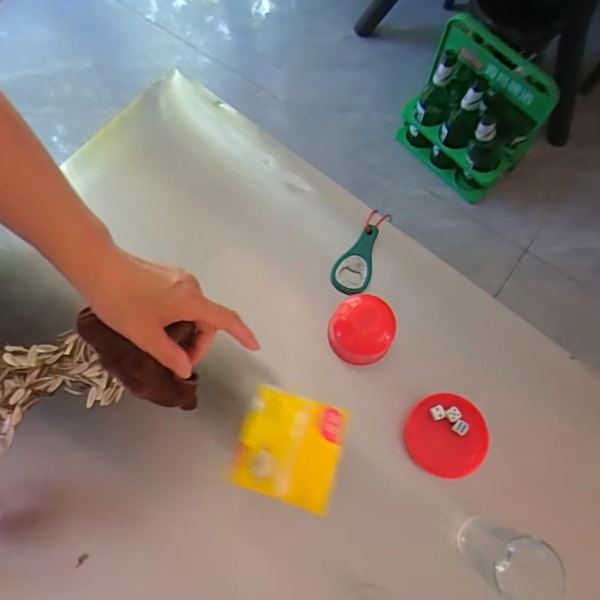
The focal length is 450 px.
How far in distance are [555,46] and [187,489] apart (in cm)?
117.8

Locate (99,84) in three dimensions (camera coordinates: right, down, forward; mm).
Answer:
(-518, -556, 1164)

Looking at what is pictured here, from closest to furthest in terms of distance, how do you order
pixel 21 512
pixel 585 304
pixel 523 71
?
pixel 21 512 → pixel 523 71 → pixel 585 304

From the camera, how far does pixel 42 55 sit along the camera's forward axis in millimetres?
1170

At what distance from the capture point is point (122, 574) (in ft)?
2.56

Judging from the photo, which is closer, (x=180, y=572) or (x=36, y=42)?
(x=180, y=572)

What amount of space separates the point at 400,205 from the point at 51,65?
0.97 m

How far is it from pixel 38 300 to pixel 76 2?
3.392ft

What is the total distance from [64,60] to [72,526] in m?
1.11

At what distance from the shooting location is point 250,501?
2.837 feet

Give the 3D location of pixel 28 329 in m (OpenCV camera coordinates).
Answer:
(-0.310, 0.034, 0.517)

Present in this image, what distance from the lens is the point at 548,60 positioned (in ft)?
3.20

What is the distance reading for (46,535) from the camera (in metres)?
0.78

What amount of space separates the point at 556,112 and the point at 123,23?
1.08 m

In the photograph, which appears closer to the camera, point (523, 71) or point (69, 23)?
point (523, 71)

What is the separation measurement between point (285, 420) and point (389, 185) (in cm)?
78.4

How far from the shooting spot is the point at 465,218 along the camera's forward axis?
1.04 metres

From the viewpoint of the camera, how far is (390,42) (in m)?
1.14

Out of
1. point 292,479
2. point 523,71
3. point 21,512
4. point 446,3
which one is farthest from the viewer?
point 446,3

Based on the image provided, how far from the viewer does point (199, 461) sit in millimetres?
898

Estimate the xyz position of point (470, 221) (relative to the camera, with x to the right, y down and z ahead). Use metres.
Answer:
(0.392, -0.180, 1.038)

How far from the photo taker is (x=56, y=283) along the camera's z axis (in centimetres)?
51.8

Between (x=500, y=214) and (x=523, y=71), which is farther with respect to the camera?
(x=500, y=214)
